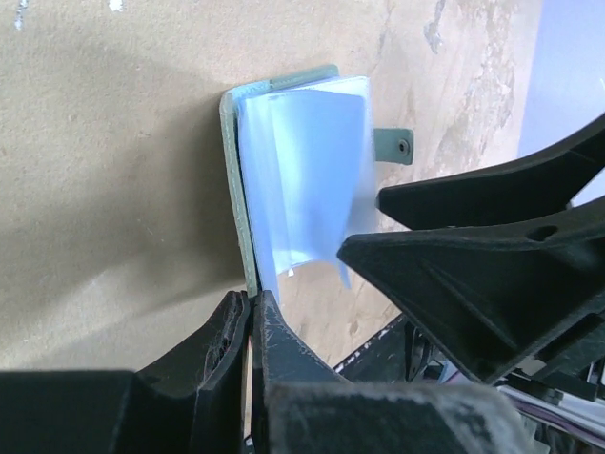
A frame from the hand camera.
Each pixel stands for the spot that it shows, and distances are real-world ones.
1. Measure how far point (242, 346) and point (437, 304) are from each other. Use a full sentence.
Going straight from point (242, 346) to point (437, 304) covers 10.7 cm.
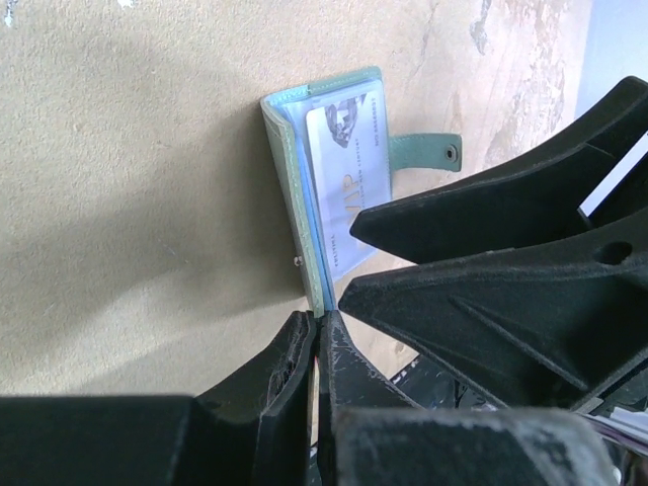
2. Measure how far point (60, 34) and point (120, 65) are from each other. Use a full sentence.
Going straight from point (60, 34) to point (120, 65) covers 1.8 cm.
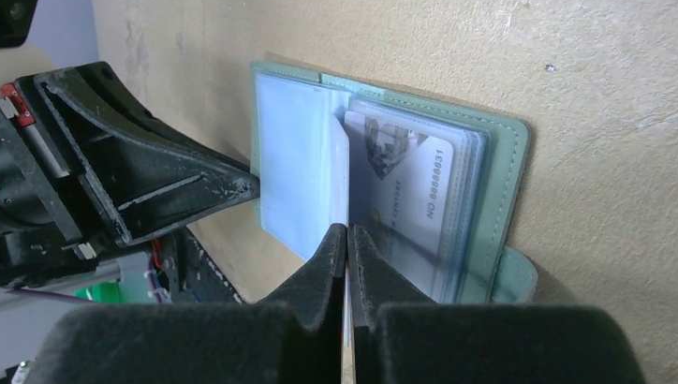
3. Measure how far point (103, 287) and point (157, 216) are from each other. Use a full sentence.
Going straight from point (103, 287) to point (157, 216) covers 61.4 cm.
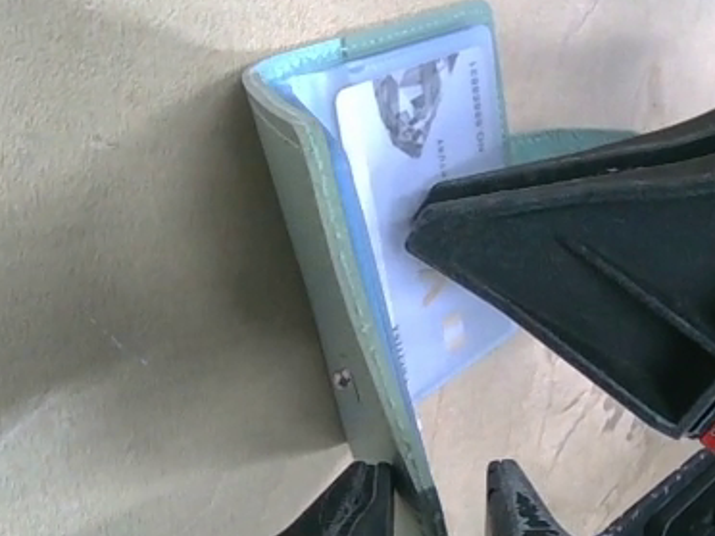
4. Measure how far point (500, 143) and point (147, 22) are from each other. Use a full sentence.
Going straight from point (500, 143) to point (147, 22) covers 10.4 cm.
